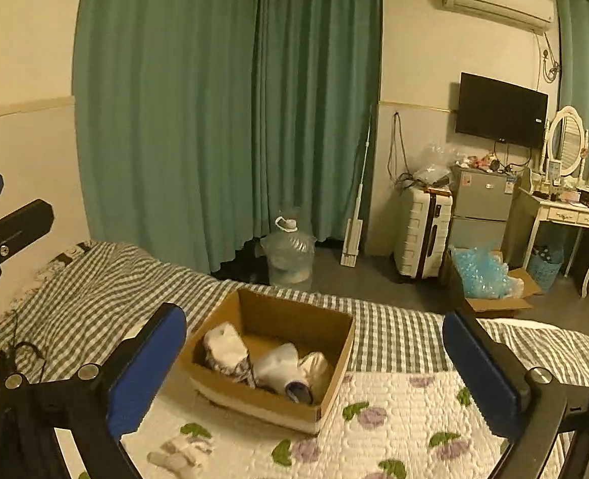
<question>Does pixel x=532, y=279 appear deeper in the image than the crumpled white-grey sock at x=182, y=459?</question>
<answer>Yes.</answer>
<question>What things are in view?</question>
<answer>There are cardboard boxes, a bed with a floral quilt, green curtains, a large clear water jug, a suitcase, a small fridge, a TV, an air conditioner and a white dressing table with a mirror.</answer>
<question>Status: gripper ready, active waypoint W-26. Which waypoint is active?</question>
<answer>The active waypoint is W-26.</answer>
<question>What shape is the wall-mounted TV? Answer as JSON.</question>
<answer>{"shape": "rectangular"}</answer>
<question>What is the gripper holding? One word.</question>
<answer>Nothing</answer>
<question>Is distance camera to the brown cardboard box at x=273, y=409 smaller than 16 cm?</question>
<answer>No.</answer>
